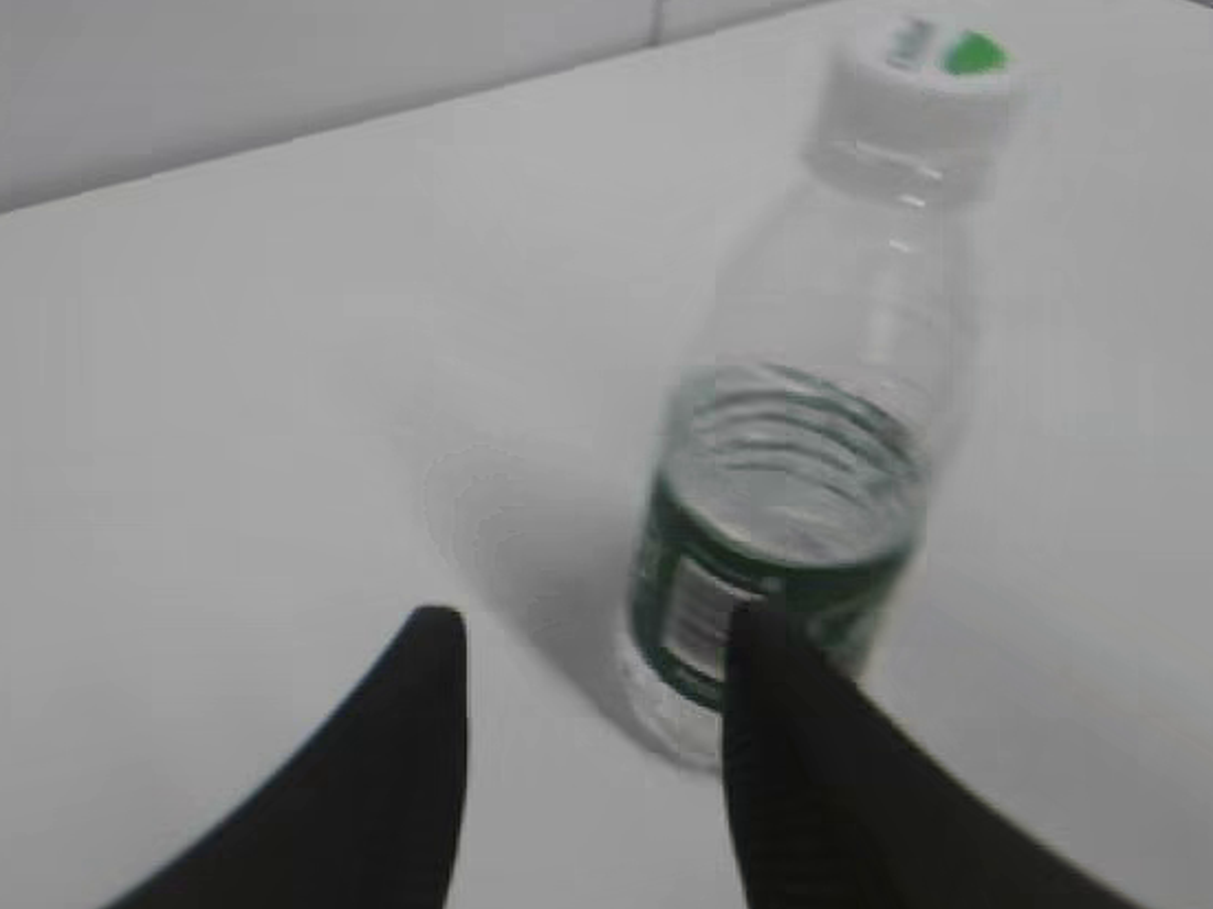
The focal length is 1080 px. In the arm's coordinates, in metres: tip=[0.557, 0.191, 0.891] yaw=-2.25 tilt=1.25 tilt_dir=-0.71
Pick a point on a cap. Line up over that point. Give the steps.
Cap: at (925, 93)
Spot straight below the gripper: below the image
Error right in the image: about 0.048 m
Error up in the image: about 0.081 m
Image right, in the arm's axes = (cos(yaw), sin(yaw)) = (cos(-2.25), sin(-2.25)) = (-0.628, -0.778)
Image up, in the arm's axes = (-sin(yaw), cos(yaw)) = (0.778, -0.628)
Move = error right * image right + error up * image up = 0.048 * (-0.628, -0.778) + 0.081 * (0.778, -0.628) = (0.033, -0.088) m
Goal = tip + move = (0.557, 0.191) + (0.033, -0.088) = (0.590, 0.103) m
Length of the move = sqrt(0.033^2 + (-0.088)^2) = 0.094 m
Lined up already (within 0.02 m)? 0.094 >= 0.02, so no
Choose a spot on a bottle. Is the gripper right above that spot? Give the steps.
Bottle: at (806, 469)
Spot straight below the gripper: below the image
Error right in the image: about 0.043 m
Error up in the image: about 0.069 m
Image right, in the arm's axes = (cos(yaw), sin(yaw)) = (cos(-2.25), sin(-2.25)) = (-0.628, -0.778)
Image up, in the arm's axes = (-sin(yaw), cos(yaw)) = (0.778, -0.628)
Move = error right * image right + error up * image up = 0.043 * (-0.628, -0.778) + 0.069 * (0.778, -0.628) = (0.027, -0.077) m
Goal = tip + move = (0.557, 0.191) + (0.027, -0.077) = (0.584, 0.114) m
Length of the move = sqrt(0.027^2 + (-0.077)^2) = 0.082 m
Lined up (within 0.02 m)? 0.082 >= 0.02, so no
